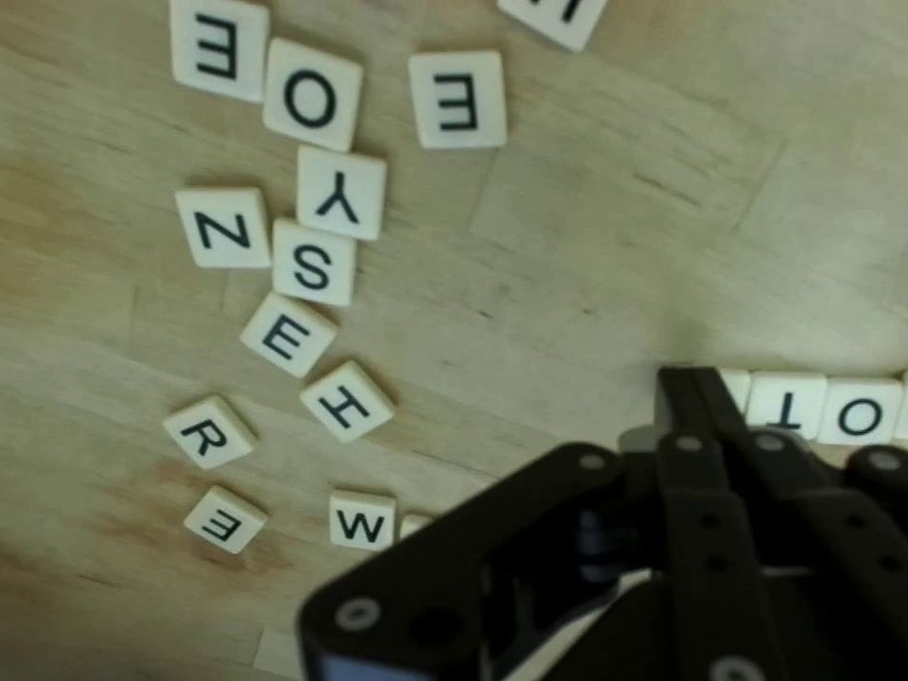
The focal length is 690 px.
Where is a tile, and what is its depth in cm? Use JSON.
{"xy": [455, 77], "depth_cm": 13.9}
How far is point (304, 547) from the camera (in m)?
0.215
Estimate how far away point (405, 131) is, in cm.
15.0
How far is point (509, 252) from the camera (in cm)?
16.2
